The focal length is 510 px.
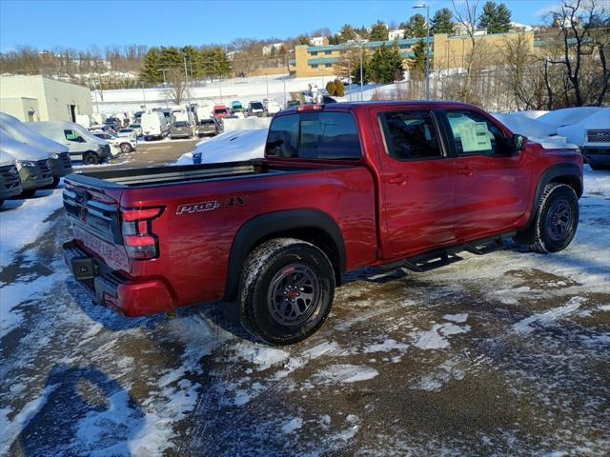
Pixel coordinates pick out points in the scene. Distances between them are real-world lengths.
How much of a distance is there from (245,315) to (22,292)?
345 centimetres

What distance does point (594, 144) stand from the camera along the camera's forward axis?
1273 centimetres

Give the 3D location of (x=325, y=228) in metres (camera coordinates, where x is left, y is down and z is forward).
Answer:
(-0.17, 0.00, 4.15)

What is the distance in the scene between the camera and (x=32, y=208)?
471 inches

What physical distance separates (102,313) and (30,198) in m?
10.4

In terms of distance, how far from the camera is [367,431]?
9.80ft

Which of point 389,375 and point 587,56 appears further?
point 587,56

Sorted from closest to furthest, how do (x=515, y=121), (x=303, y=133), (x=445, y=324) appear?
1. (x=445, y=324)
2. (x=303, y=133)
3. (x=515, y=121)

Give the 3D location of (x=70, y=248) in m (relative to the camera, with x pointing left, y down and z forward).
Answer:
(2.12, 0.19, 4.59)

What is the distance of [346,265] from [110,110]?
83.6m

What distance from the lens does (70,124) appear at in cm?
2594

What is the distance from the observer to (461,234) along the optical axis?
5.21 metres

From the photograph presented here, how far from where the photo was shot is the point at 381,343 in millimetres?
4109

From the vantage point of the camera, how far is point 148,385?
3.65 metres

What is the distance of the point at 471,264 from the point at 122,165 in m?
22.6

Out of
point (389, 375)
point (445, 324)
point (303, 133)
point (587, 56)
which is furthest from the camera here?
point (587, 56)

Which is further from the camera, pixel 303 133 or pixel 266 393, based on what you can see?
pixel 303 133

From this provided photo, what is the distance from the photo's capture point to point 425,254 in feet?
16.4

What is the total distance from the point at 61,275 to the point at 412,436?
5.21m

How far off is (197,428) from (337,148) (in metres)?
2.79

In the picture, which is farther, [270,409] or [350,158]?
[350,158]

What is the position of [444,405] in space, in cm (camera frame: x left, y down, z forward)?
(-88, 112, 321)

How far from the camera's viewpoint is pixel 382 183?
4.45 m
